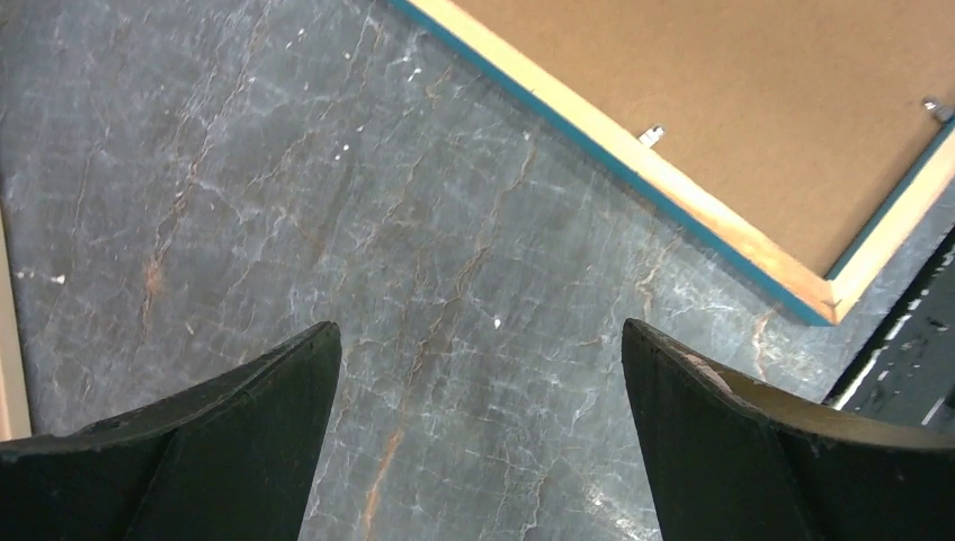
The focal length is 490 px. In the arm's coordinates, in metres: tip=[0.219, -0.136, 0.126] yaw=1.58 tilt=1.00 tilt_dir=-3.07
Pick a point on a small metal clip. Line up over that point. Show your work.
Small metal clip: at (651, 135)
Going straight down, the gripper lands at: (500, 331)
Offset right in the picture ~ 0.083 m
Offset up in the picture ~ 0.103 m
Picture right, in the arm's axes = (cos(yaw), sin(yaw)) = (cos(1.58), sin(1.58)) = (-0.009, 1.000)
Picture up, in the arm's axes = (-sin(yaw), cos(yaw)) = (-1.000, -0.009)
Move = offset right * picture right + offset up * picture up = 0.083 * (-0.009, 1.000) + 0.103 * (-1.000, -0.009) = (-0.104, 0.082) m
New position = tip + move = (0.219, -0.136) + (-0.104, 0.082) = (0.115, -0.054) m
Distance to move = sqrt((-0.104)**2 + 0.082**2) = 0.132 m
Lined up before the move (within 0.02 m)? 0.132 >= 0.02, so no
